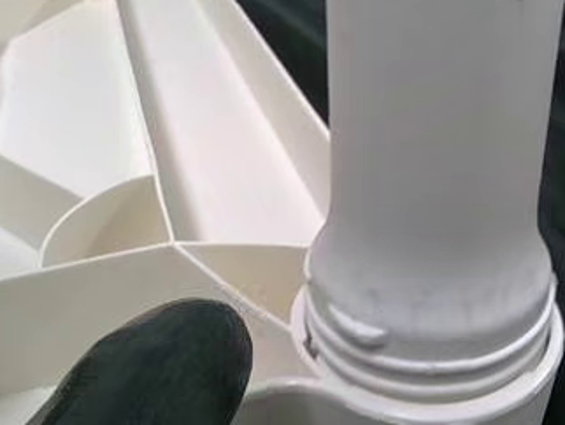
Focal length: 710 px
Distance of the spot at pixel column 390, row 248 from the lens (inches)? approximately 4.6 in
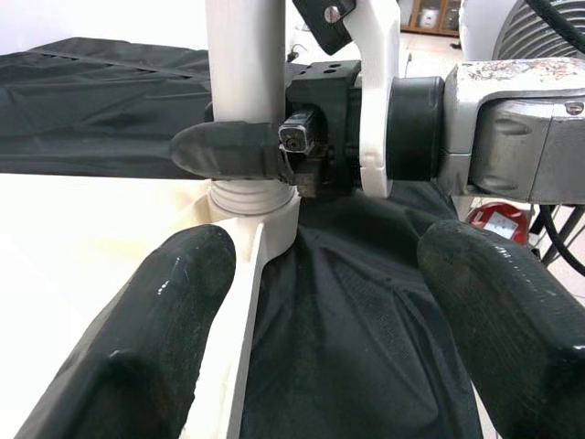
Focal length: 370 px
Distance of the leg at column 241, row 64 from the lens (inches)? approximately 6.7 in
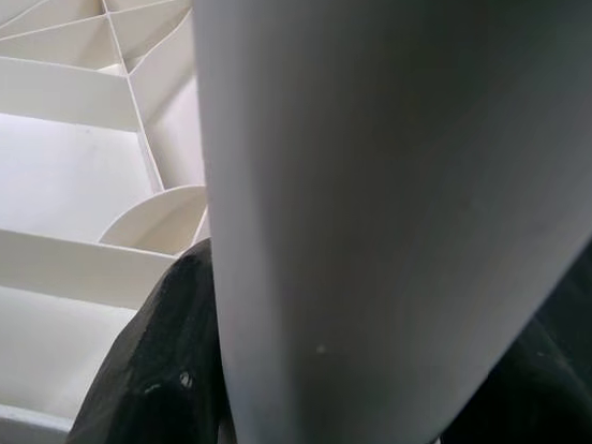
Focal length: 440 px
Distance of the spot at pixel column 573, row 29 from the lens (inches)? approximately 1.6 in
